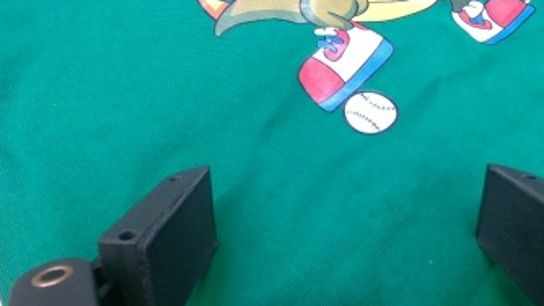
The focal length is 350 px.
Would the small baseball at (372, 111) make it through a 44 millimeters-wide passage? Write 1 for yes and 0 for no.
1

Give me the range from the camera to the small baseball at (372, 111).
It's 0.126 meters away.

